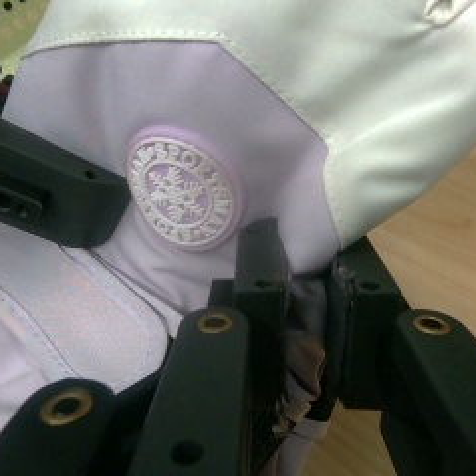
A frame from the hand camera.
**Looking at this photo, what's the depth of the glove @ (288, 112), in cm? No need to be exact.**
8cm

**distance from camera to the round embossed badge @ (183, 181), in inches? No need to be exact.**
3in

